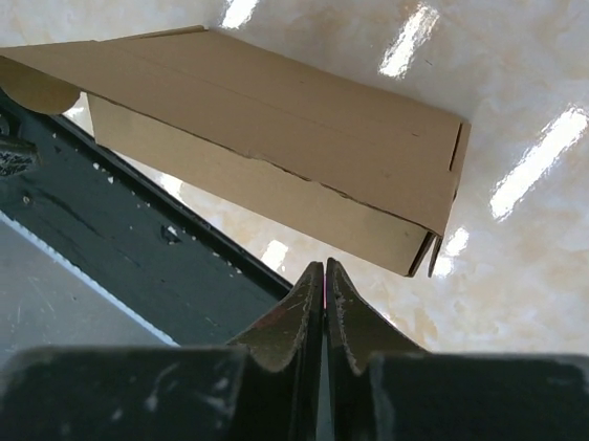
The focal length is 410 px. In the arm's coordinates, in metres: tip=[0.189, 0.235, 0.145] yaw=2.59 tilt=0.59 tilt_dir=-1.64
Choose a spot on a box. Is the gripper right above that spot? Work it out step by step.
Box: at (336, 157)
Where the gripper would land: (352, 227)
Error right in the image: about -0.001 m
Error up in the image: about 0.037 m
Image right, in the arm's axes = (cos(yaw), sin(yaw)) = (cos(2.59), sin(2.59)) = (-0.852, 0.524)
Image up, in the arm's axes = (-sin(yaw), cos(yaw)) = (-0.524, -0.852)
Move = error right * image right + error up * image up = -0.001 * (-0.852, 0.524) + 0.037 * (-0.524, -0.852) = (-0.019, -0.032) m
New position = tip + move = (0.189, 0.235) + (-0.019, -0.032) = (0.170, 0.203) m
Distance to move = sqrt((-0.019)^2 + (-0.032)^2) = 0.037 m
Lined up (within 0.02 m)? 0.037 >= 0.02, so no
